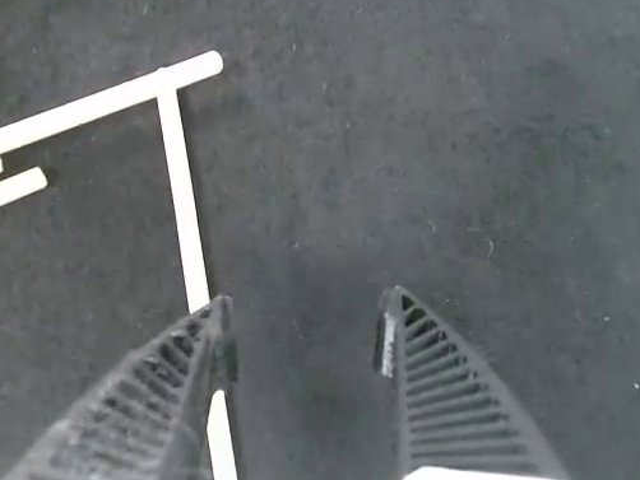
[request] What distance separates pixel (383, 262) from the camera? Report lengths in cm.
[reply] 17.1 cm
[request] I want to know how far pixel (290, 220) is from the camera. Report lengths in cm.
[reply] 17.0 cm
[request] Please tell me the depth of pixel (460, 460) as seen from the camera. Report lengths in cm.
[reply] 9.1 cm
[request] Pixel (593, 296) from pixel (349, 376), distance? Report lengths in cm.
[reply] 7.6 cm
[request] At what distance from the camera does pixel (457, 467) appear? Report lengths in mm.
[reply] 90 mm
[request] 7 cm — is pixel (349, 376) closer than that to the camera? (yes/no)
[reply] No
